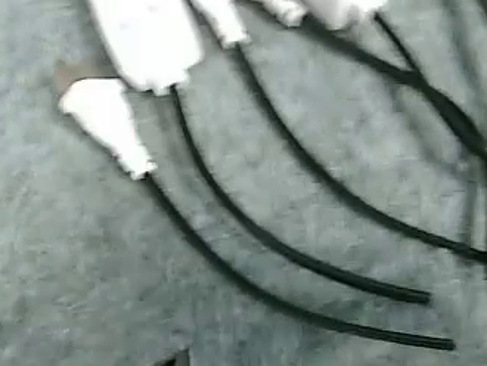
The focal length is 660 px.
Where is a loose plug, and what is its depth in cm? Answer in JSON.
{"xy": [109, 115], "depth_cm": 24.0}
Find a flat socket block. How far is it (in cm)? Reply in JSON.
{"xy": [140, 14], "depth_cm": 23.8}
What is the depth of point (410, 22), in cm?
23.9
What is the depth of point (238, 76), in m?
0.248
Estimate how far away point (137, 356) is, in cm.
23.6
